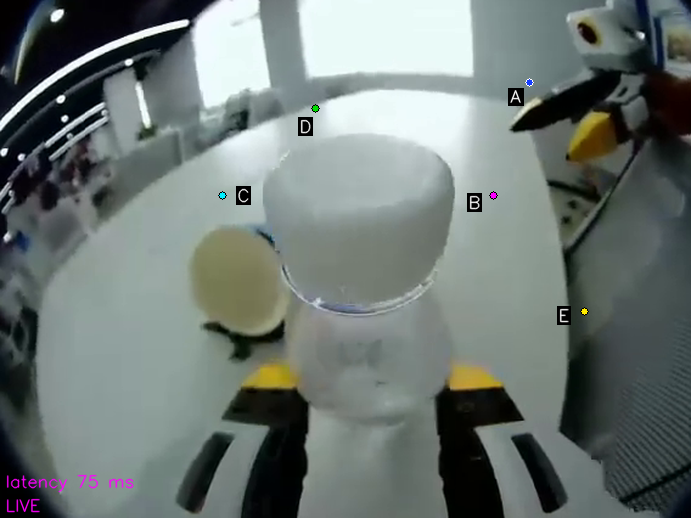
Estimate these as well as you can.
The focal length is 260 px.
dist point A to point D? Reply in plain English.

I'd say 1.78 metres.

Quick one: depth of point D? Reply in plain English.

Somewhere near 1.20 metres.

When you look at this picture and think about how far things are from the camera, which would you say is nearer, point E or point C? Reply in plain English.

Point E is nearer.

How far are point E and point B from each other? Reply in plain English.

About 0.24 metres apart.

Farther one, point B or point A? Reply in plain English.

Probably point A.

